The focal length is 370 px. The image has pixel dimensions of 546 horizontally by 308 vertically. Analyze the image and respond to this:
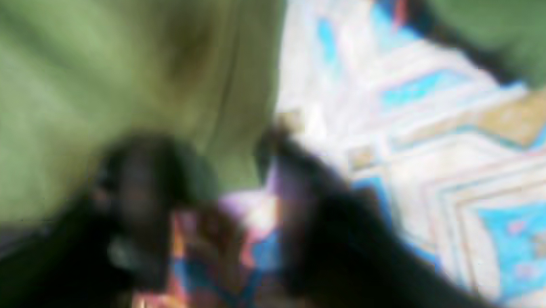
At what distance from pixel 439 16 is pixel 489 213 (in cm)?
5.2

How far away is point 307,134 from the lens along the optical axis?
11.0cm

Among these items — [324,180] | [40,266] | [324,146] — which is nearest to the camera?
[40,266]

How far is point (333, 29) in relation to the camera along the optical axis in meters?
0.110

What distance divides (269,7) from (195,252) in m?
0.081

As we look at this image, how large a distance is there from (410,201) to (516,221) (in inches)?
1.01

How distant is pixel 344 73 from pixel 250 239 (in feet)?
0.188

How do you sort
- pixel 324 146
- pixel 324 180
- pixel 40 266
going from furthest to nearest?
1. pixel 324 146
2. pixel 324 180
3. pixel 40 266

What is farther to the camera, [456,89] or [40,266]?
[456,89]

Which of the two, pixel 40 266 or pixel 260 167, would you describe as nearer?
pixel 40 266

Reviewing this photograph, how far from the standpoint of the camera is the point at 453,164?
0.350 feet

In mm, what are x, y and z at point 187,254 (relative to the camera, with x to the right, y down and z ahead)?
(-31, 36, 128)

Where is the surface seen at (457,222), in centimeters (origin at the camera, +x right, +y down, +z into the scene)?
(5.0, 1.9, 10.8)

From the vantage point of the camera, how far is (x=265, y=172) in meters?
0.106

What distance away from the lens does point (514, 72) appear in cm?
10.1

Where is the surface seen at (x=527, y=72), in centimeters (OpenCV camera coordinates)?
(6.0, -1.9, 9.9)

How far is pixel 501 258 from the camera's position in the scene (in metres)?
0.107

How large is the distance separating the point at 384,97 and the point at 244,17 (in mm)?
44

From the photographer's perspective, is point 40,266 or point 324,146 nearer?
point 40,266

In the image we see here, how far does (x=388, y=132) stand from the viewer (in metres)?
0.109

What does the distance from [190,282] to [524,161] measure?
4.17 inches

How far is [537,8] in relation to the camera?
0.316ft

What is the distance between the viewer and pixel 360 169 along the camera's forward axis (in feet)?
0.368
